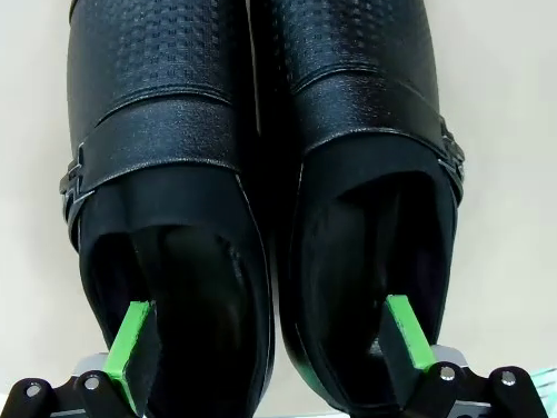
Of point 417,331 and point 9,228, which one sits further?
point 9,228

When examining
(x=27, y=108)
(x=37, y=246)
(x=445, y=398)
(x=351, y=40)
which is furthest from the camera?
(x=37, y=246)

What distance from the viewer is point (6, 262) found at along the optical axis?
208 mm

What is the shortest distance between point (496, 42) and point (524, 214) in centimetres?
11.6

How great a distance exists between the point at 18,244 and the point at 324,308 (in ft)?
0.608

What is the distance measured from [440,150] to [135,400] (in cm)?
12.0

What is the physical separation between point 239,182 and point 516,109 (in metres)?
0.199

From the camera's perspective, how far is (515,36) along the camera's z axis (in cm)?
20.7

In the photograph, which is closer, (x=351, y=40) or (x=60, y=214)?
(x=351, y=40)

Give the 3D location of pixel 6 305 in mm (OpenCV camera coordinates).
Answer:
(-177, 64, 216)

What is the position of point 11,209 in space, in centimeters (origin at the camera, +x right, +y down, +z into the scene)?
(-15.6, 0.1, 20.1)

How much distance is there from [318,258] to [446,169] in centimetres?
5.2

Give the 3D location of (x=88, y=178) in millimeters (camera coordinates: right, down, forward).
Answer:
(-61, -10, 120)

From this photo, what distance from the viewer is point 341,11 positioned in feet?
0.452

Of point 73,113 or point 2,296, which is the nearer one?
point 73,113

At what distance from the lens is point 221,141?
0.397 feet

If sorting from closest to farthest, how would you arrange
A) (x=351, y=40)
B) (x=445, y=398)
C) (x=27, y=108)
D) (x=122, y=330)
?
(x=445, y=398)
(x=122, y=330)
(x=351, y=40)
(x=27, y=108)

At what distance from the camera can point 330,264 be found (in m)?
0.132

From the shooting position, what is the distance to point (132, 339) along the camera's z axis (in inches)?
4.22

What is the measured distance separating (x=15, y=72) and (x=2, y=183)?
6.4cm

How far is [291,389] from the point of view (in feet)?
0.836

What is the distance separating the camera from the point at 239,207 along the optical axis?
120 millimetres

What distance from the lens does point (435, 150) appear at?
0.406 feet
